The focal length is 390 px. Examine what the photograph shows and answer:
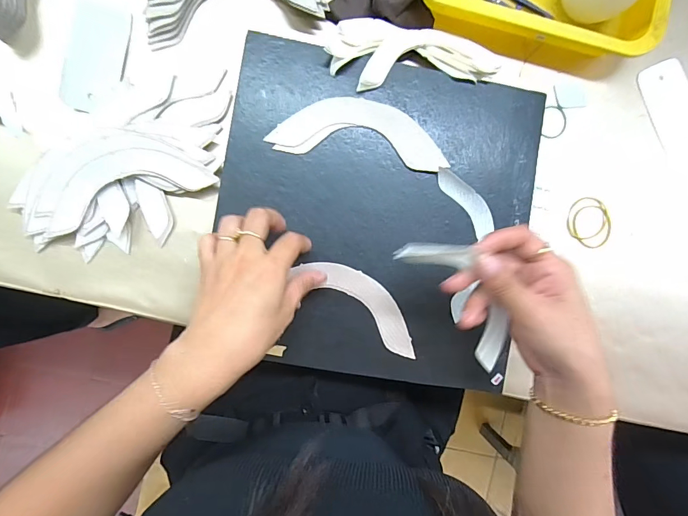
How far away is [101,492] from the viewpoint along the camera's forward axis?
0.845 feet

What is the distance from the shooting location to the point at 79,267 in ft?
1.22

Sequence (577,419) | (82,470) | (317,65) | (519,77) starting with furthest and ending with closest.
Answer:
(519,77), (317,65), (577,419), (82,470)

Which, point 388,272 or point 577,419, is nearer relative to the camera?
point 577,419

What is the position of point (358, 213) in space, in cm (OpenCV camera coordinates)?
(1.3, -4.4, 37.7)

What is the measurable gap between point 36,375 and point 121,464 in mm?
1145

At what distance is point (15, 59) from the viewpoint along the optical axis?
367 mm

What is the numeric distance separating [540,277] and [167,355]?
27.4 cm

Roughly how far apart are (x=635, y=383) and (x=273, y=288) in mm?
412

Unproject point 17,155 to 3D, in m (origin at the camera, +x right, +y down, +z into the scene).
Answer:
(-0.311, -0.098, 0.362)

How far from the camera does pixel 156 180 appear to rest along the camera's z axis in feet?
1.21

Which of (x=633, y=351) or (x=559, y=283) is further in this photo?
(x=633, y=351)

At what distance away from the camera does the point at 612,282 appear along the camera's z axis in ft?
1.39

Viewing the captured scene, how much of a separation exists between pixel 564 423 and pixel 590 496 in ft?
0.19

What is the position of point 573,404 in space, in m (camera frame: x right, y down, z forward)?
(0.167, 0.107, 0.287)

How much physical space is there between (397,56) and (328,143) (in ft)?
0.35

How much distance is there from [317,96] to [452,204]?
0.549 ft

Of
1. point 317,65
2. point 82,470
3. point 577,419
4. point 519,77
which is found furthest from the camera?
point 519,77

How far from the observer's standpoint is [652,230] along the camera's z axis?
0.43 m

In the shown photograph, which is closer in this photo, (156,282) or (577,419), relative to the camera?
(577,419)

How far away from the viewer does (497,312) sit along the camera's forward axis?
0.31 m

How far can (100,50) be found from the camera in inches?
14.45

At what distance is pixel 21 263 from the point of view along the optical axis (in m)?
0.36
